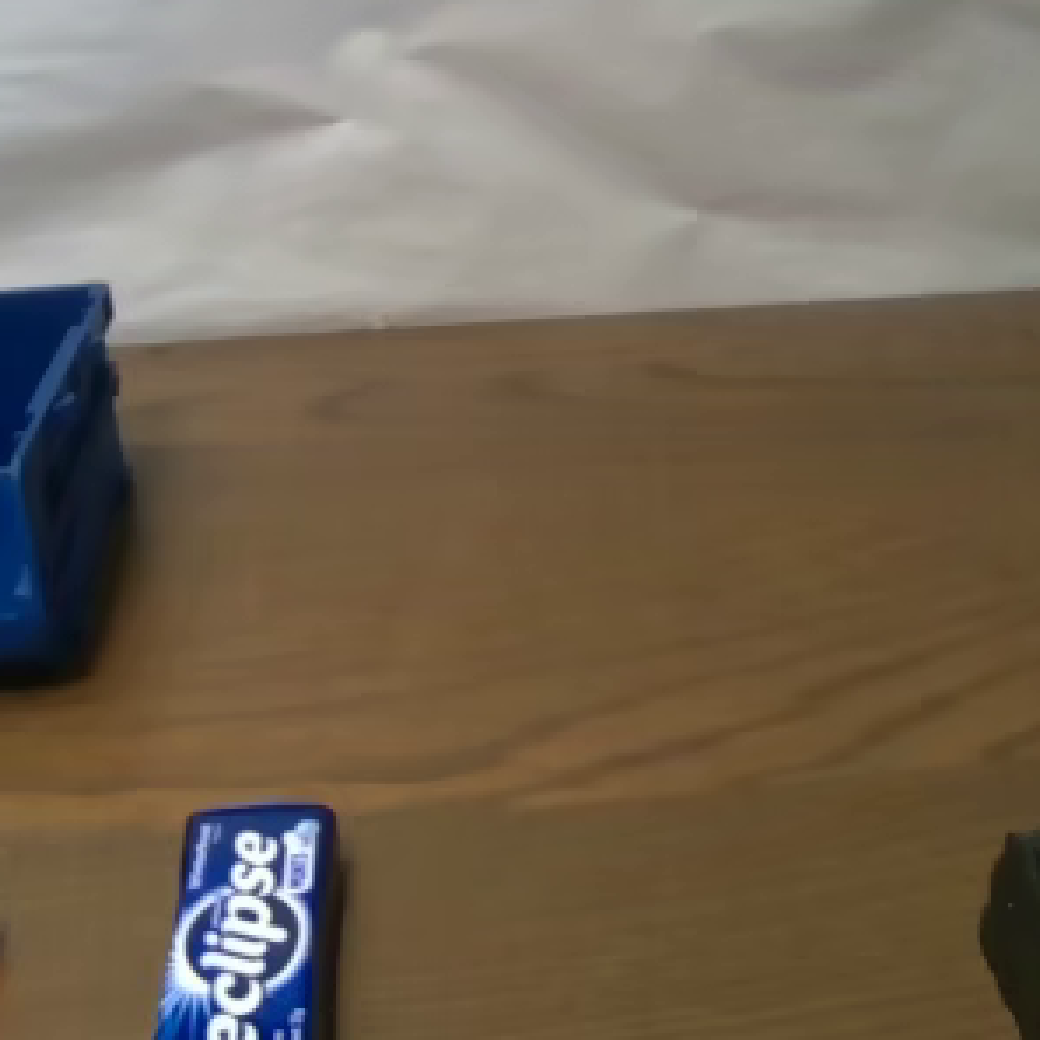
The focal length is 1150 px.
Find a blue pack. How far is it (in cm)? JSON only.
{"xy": [243, 1038], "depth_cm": 24.5}
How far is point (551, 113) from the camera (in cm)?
55.0
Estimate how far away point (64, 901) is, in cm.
30.1
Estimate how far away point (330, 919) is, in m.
0.277
